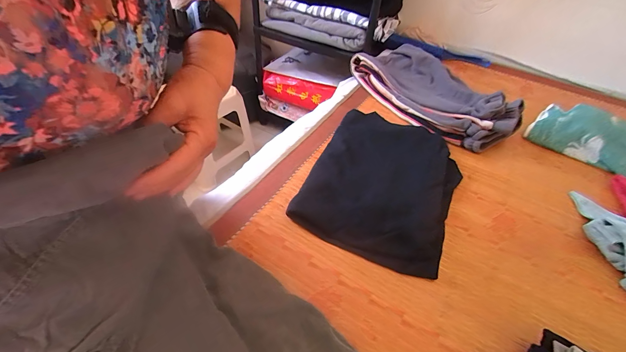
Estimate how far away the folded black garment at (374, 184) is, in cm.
55.1
